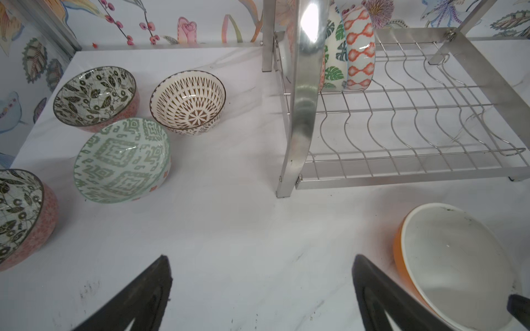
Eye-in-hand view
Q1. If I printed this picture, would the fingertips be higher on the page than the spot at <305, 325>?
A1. Yes.

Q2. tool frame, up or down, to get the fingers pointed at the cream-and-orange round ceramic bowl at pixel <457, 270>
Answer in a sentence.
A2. It's down.

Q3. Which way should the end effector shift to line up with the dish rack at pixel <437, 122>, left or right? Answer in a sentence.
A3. For the dish rack, it's right.

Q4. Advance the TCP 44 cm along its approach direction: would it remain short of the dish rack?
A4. no

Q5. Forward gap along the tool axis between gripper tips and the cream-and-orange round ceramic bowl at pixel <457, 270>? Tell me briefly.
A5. 9.3 cm or so.

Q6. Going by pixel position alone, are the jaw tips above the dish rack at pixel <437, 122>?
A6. No.

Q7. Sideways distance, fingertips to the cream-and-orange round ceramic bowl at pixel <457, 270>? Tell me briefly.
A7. From here, 25.7 cm right.

